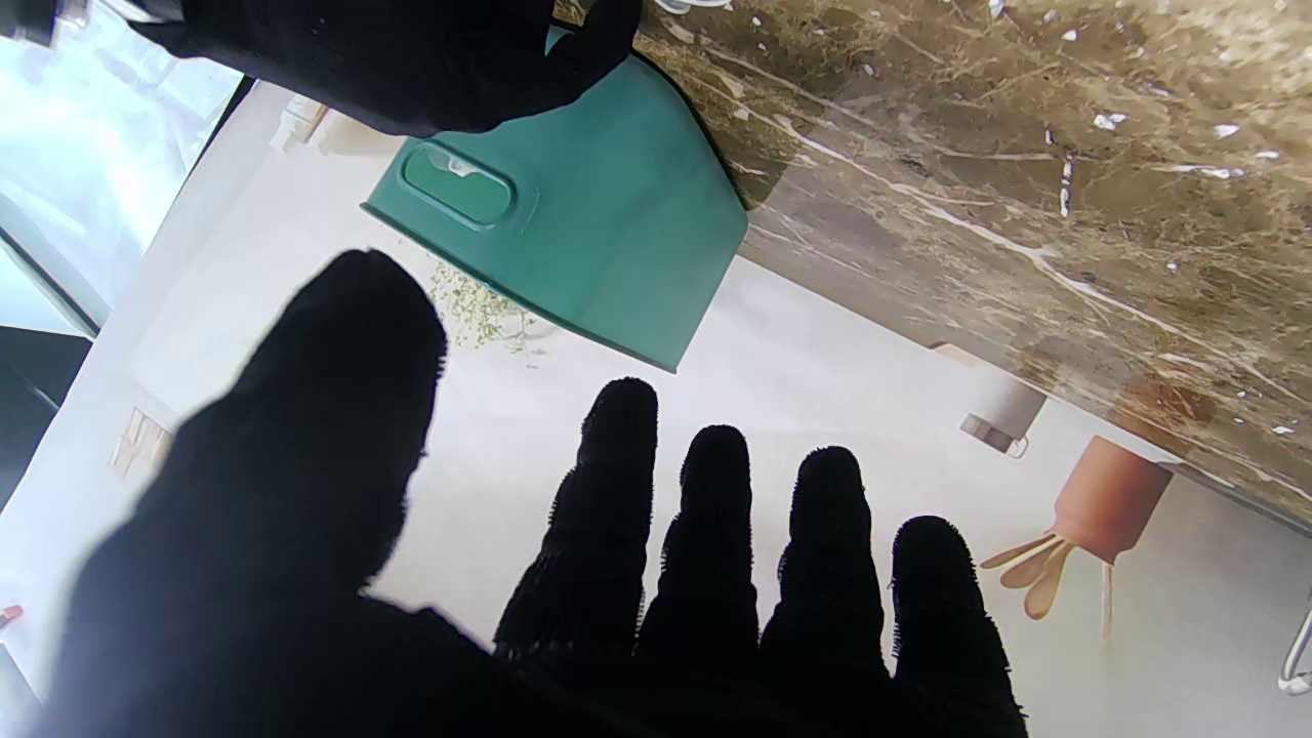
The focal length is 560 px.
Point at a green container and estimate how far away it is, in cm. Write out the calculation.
Position in the image: (576, 203)
Edges: (511, 299), (653, 69)
Apparent size = sqrt((653 - 511)^2 + (299 - 69)^2) = 270 px
Actual size: about 14.4 cm
Distance = focal length * actual size / apparent size = 560 * 14.4 / 270 = 29.9 cm
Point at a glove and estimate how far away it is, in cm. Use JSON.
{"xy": [425, 65], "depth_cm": 18.4}
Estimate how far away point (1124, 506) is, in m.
0.51
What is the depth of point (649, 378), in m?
0.68
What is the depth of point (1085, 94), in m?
0.16
